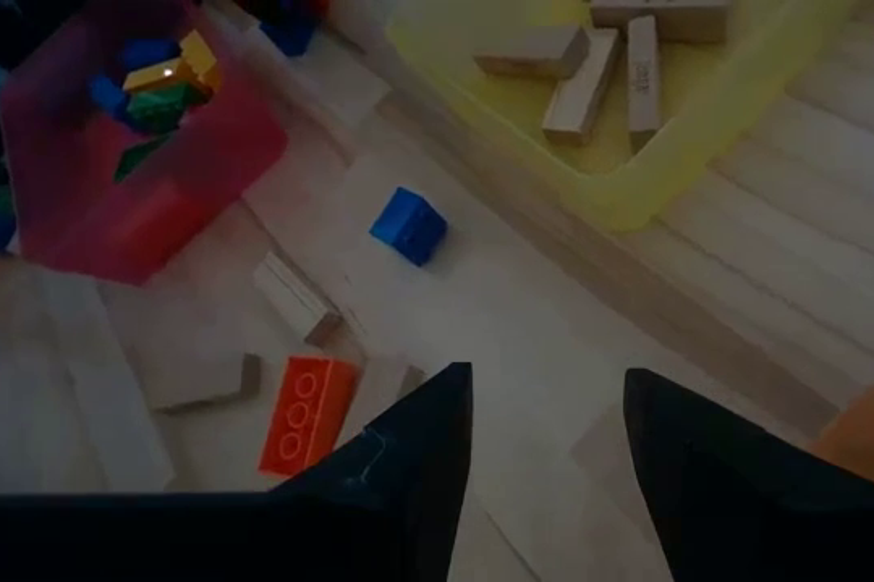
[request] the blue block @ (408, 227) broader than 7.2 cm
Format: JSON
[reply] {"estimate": false}
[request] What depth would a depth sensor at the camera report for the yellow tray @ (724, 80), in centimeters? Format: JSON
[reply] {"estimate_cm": 21.7}
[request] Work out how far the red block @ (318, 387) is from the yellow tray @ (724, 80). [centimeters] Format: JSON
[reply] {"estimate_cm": 24.5}
